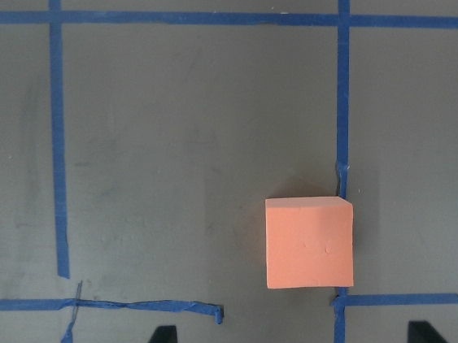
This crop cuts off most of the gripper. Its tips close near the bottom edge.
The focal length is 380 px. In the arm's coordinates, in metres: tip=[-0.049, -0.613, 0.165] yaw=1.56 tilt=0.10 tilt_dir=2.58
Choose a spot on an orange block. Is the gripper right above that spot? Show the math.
Orange block: pixel (307, 229)
Going straight down, the gripper lands at: (272, 275)
Offset right in the image ~ 0.026 m
Offset up in the image ~ 0.032 m
Image right, in the arm's axes = (cos(yaw), sin(yaw)) = (cos(1.56), sin(1.56)) = (0.011, 1.000)
Image up, in the arm's axes = (-sin(yaw), cos(yaw)) = (-1.000, 0.011)
Move = offset right * image right + offset up * image up = 0.026 * (0.011, 1.000) + 0.032 * (-1.000, 0.011) = (-0.032, 0.026) m
Goal = tip + move = (-0.049, -0.613) + (-0.032, 0.026) = (-0.081, -0.587) m
Length of the move = sqrt((-0.032)**2 + 0.026**2) = 0.041 m
Lined up (within 0.02 m)? 0.041 >= 0.02, so no
